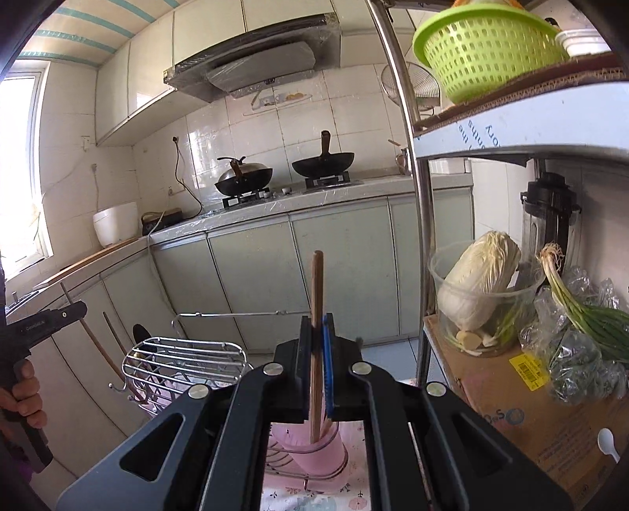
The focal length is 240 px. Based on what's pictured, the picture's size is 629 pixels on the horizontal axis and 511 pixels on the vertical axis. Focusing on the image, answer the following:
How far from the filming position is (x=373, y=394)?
6.6 cm

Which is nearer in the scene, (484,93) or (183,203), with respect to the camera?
(484,93)

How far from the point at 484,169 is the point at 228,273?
3.851 ft

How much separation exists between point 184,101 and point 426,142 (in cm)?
150.7

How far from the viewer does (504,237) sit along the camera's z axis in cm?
35.9

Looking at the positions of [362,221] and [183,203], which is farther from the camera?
[183,203]

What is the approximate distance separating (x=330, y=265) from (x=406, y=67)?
78.9 centimetres

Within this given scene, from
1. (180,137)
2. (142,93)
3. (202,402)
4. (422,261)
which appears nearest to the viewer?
(202,402)

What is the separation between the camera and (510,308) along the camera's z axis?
0.318m

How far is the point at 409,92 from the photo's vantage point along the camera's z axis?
0.365 m

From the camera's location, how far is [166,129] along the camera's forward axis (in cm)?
137.5

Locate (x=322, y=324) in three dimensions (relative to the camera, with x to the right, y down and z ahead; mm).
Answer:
(4, 32, 118)

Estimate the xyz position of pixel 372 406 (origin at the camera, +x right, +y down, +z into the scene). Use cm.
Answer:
(1.7, 4.3, 6.1)

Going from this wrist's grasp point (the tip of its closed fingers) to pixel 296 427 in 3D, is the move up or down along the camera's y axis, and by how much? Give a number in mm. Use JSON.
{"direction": "down", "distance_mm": 112}

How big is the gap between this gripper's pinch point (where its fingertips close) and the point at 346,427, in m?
0.292

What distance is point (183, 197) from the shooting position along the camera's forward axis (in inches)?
60.82

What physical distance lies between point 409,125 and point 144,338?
571 mm

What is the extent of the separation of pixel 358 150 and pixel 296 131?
40.4 cm

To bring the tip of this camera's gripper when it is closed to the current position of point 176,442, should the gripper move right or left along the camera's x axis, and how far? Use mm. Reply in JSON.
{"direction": "left", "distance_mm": 37}

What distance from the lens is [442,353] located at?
388 mm

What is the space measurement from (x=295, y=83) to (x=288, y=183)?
0.677 m

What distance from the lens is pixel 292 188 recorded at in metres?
1.472

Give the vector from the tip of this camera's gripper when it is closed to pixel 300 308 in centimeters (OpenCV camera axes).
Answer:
(-6.8, 18.8, 96.8)

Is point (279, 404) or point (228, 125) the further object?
point (228, 125)

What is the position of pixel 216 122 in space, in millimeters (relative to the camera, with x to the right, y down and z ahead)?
(-669, -932, 1352)

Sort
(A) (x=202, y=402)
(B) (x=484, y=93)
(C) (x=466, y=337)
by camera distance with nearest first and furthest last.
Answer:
(A) (x=202, y=402) < (B) (x=484, y=93) < (C) (x=466, y=337)

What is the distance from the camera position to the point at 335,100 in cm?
125.4
